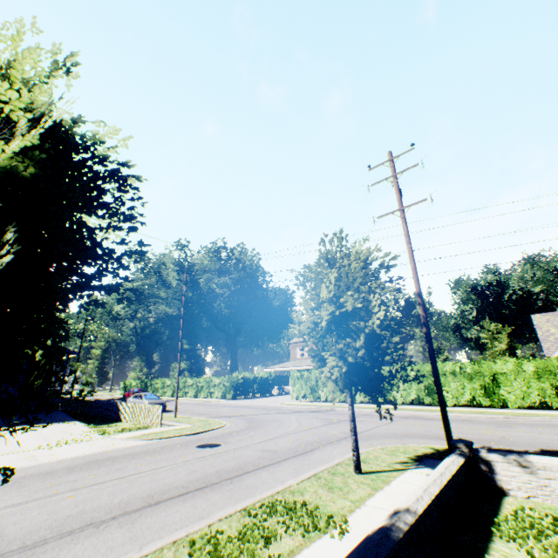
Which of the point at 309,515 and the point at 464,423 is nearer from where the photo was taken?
the point at 309,515

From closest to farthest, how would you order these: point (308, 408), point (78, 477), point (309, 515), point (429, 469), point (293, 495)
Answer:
point (309, 515) → point (293, 495) → point (429, 469) → point (78, 477) → point (308, 408)

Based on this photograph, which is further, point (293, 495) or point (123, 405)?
point (123, 405)

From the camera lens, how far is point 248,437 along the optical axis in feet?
43.9

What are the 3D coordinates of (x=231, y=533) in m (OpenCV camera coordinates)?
(-0.86, 4.58, 5.03)

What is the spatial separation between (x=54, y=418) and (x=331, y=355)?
20.8 m

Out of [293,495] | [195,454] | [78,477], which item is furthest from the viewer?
[195,454]

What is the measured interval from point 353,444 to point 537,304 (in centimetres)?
7191

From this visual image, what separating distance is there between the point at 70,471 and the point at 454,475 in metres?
11.3

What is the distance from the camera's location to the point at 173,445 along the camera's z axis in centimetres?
1238

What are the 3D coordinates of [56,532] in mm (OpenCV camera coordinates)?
(-4395, 4997, 5504)

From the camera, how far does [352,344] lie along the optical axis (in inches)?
291

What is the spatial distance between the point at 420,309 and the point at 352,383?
4469 millimetres

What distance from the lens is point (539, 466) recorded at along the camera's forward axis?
6074mm

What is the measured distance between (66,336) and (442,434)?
14708 mm

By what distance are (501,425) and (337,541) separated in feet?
45.2

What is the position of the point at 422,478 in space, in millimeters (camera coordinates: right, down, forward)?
(3725, 5174, 7246)

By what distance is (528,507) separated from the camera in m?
5.62

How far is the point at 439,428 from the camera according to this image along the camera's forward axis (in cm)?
1357

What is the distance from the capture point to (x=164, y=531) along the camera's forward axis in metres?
5.41

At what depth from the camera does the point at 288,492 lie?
670 cm

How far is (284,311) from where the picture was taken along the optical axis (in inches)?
2781

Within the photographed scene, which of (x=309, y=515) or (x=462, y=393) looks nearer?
(x=309, y=515)
